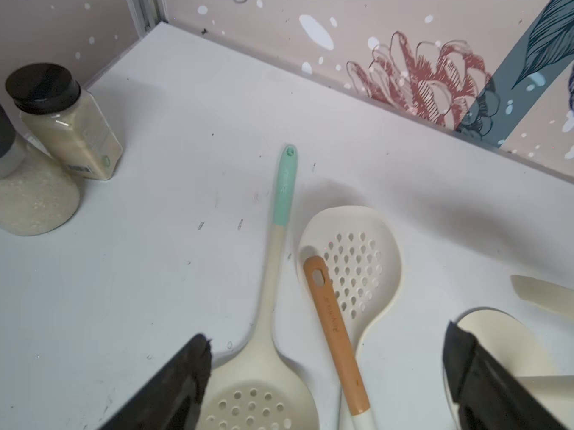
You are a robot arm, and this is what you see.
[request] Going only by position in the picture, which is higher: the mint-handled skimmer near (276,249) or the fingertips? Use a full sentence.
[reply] The mint-handled skimmer near (276,249) is higher in the picture.
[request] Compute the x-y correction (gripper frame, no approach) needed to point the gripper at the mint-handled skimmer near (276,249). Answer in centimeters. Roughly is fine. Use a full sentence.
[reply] Aligning the claw with the mint-handled skimmer near (276,249) in the gripper's frame takes 6 centimeters left and 11 centimeters down.
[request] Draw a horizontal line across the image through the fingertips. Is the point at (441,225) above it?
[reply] Yes.
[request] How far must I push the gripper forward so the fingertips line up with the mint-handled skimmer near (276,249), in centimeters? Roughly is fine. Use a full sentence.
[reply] Depth-wise, along the approach, the mint-handled skimmer near (276,249) lies in front of the fingers by 18 centimeters.
